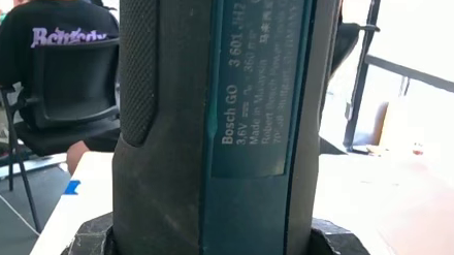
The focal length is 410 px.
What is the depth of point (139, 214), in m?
0.07
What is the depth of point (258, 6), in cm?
5.6
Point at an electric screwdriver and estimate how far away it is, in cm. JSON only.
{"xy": [228, 16], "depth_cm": 5.6}
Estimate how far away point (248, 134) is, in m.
0.06
